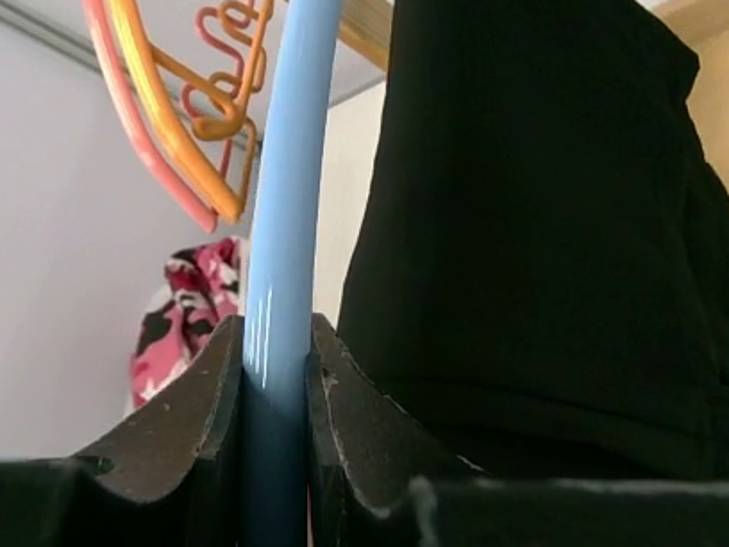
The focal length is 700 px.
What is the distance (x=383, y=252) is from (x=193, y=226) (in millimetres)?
957

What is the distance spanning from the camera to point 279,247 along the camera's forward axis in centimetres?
11.7

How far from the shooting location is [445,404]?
0.186 metres

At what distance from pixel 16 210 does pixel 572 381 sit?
883mm

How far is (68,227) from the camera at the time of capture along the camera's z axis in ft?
3.148

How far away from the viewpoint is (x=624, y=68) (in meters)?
0.309

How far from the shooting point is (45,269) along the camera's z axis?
929mm

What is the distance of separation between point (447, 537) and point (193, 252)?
0.856m

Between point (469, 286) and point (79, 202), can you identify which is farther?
point (79, 202)

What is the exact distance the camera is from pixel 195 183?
0.313 metres

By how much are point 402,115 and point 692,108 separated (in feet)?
1.520

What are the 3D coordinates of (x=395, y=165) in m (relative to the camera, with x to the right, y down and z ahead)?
(0.009, -0.032, 0.210)

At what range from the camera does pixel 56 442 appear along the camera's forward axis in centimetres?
90.6

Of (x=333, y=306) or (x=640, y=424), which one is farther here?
(x=333, y=306)

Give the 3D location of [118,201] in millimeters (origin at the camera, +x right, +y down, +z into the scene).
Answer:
(-370, -109, 1020)

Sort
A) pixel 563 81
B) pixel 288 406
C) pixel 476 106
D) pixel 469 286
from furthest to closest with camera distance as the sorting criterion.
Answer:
pixel 563 81 → pixel 476 106 → pixel 469 286 → pixel 288 406

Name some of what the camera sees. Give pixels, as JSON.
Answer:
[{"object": "light blue hanger", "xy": [281, 202]}]

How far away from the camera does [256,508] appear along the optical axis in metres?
0.102
